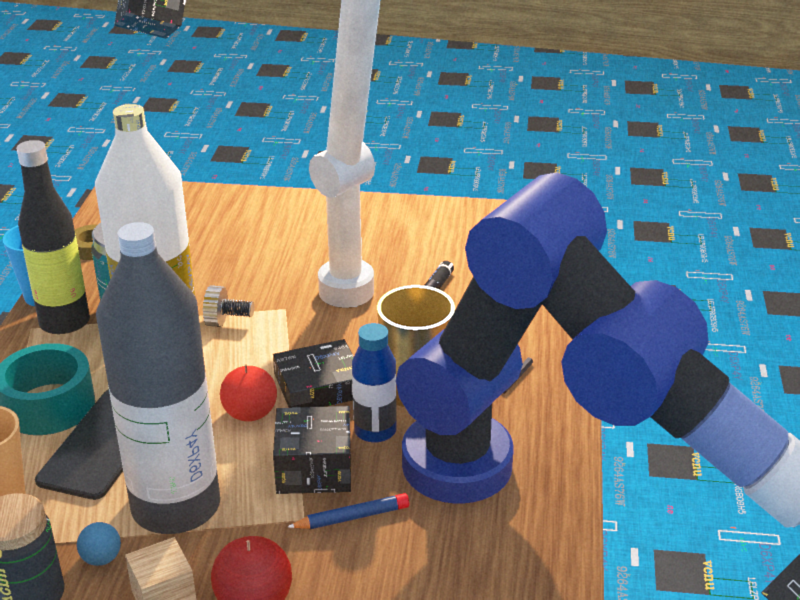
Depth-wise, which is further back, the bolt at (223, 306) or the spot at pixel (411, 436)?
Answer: the bolt at (223, 306)
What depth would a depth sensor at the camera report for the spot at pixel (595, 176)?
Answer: 3.30 meters
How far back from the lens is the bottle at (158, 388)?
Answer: 1.08 meters
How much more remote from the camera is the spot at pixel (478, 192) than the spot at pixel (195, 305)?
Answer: 2.15 meters
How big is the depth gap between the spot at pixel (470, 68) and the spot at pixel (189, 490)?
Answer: 2.74 meters
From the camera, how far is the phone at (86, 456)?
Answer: 1.26 meters
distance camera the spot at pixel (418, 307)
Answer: 1.36 meters
